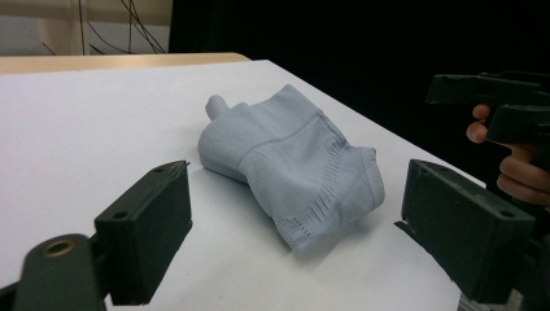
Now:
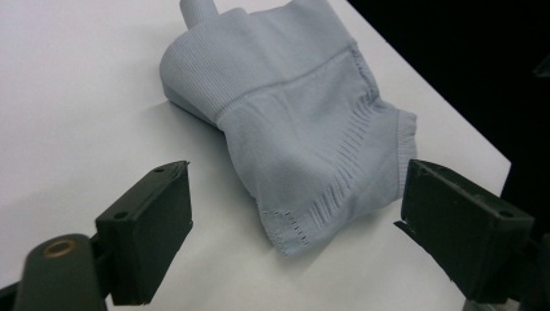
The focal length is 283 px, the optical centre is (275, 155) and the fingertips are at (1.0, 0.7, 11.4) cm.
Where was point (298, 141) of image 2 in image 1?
[293, 173]
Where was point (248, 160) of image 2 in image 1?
[262, 185]
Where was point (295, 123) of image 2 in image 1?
[289, 163]
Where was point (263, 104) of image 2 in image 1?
[267, 151]
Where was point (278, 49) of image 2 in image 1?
[271, 123]
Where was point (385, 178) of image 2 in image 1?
[361, 191]
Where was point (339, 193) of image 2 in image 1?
[326, 200]
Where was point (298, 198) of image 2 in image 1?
[299, 206]
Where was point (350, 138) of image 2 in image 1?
[329, 168]
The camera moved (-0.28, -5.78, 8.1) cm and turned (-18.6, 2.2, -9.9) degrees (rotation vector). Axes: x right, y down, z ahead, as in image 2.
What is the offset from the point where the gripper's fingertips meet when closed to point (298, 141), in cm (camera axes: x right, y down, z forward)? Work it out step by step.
Same point in image 1: (293, 173)
Lens distortion: small
With the camera's turn undone = (293, 173) rotated by (18.6, -2.2, 9.9) degrees = (287, 82)
Disparity in y = 82 − 141 = -59 px
Pixels from centre = 82 − 155 = -73 px
Depth = (focal length × move down − pixels from centre × move ahead) / disparity = (283 × (-5.78) − (-73) × 8.1) / (-59) = (-1635.74 − (-591.3)) / (-59) = -1044.44 / (-59) = 17.7 cm
Right of the camera = (x − centre x) × depth / focal length = (298 − 275) × 17.7 / 283 = 1.4 cm
Down from the camera = (y − centre y) × depth / focal length = (141 − 155) × 17.7 / 283 = -0.9 cm
Offset = (right, down, depth) − fingertips = (1.4, -0.9, 17.7) − (1.0, 0.7, 11.4) = (0.4, -1.6, 6.3) cm
Between the fingers? no
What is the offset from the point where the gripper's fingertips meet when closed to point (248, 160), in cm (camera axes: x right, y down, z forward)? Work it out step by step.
Same point in image 1: (262, 185)
Lens distortion: small
With the camera's turn undone = (262, 185) rotated by (18.6, -2.2, 9.9) degrees = (254, 89)
Disparity in y = 89 − 160 = -71 px
Pixels from centre = 89 − 155 = -66 px
Depth = (focal length × move down − pixels from centre × move ahead) / disparity = (283 × (-5.78) − (-66) × 8.1) / (-71) = (-1635.74 − (-534.6)) / (-71) = -1101.14 / (-71) = 15.5 cm
Right of the camera = (x − centre x) × depth / focal length = (248 − 275) × 15.5 / 283 = -1.5 cm
Down from the camera = (y − centre y) × depth / focal length = (160 − 155) × 15.5 / 283 = 0.3 cm
Offset = (right, down, depth) − fingertips = (-1.5, 0.3, 15.5) − (1.0, 0.7, 11.4) = (-2.5, -0.4, 4.1) cm
Between the fingers? no
